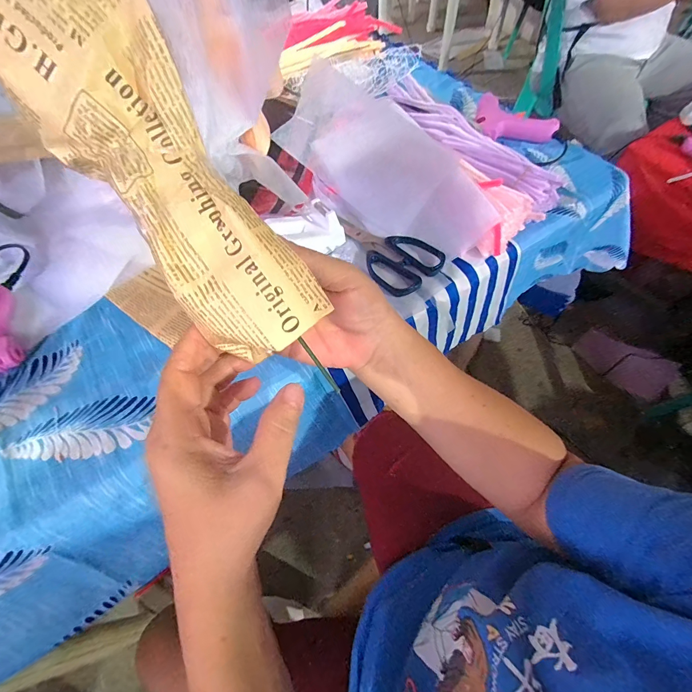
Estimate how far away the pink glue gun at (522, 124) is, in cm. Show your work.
Edges: (477, 106), (553, 136)
Physical size ≈ 12.0 cm
Size in the image = √((553 - 477)² + (136 - 106)²) = 82 px
Focal length ≈ 350 px
Depth = focal length × physical size / size in the image = 350 × 12.0 / 82 = 51.2 cm
